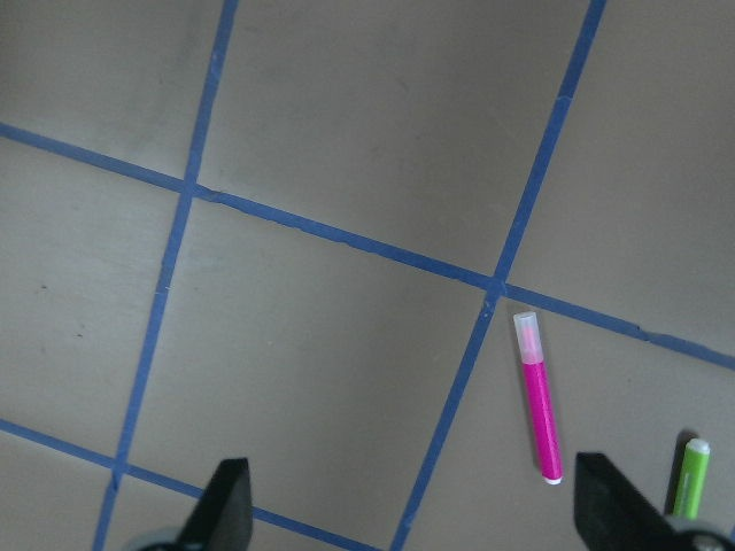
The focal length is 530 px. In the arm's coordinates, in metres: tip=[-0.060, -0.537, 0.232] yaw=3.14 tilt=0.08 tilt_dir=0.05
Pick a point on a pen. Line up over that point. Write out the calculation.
Pen: pixel (526, 326)
Spot straight below the gripper: (413, 315)
Error right in the image: about 0.081 m
Error up in the image: about -0.008 m
Image right, in the arm's axes = (cos(yaw), sin(yaw)) = (cos(3.14), sin(3.14)) = (-1.000, 0.002)
Image up, in the arm's axes = (-sin(yaw), cos(yaw)) = (-0.002, -1.000)
Move = error right * image right + error up * image up = 0.081 * (-1.000, 0.002) + (-0.008) * (-0.002, -1.000) = (-0.081, 0.008) m
Goal = tip + move = (-0.060, -0.537) + (-0.081, 0.008) = (-0.141, -0.529) m
Distance to move = sqrt((-0.081)^2 + 0.008^2) = 0.081 m
Lined up to begin with (within 0.02 m)? 0.081 >= 0.02, so no
